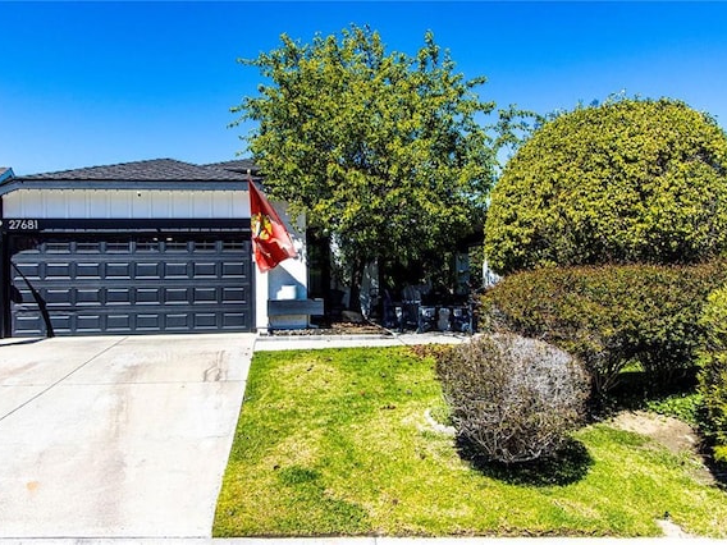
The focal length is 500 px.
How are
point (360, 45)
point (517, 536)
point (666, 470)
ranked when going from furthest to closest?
point (360, 45) > point (666, 470) > point (517, 536)

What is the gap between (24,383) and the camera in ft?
23.4

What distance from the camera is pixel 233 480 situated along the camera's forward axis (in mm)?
4281

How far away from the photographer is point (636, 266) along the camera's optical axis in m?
5.60

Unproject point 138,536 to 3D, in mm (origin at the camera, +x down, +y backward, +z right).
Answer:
(1843, -3435, -1567)

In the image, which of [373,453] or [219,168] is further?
[219,168]

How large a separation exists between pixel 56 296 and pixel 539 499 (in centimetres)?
1088

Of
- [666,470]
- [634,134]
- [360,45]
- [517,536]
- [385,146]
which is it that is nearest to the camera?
[517,536]

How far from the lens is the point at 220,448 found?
4.96 meters

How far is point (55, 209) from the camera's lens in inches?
429

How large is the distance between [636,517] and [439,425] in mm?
2090

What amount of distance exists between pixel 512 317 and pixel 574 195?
1.78 meters

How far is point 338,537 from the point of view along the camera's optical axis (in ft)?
11.4

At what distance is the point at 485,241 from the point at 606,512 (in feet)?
14.1

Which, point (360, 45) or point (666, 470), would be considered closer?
point (666, 470)

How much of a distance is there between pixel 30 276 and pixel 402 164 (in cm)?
857

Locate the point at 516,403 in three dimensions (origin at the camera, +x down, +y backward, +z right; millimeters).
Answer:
(1068, -4093, 1244)

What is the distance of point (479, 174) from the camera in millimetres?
11055

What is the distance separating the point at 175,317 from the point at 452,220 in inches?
257

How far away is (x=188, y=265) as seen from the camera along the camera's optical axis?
36.9ft

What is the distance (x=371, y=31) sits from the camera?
12580 mm

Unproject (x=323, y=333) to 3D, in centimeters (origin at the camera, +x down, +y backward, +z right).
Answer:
(132, -1077, -88)

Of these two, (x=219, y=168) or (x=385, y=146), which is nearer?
(x=385, y=146)
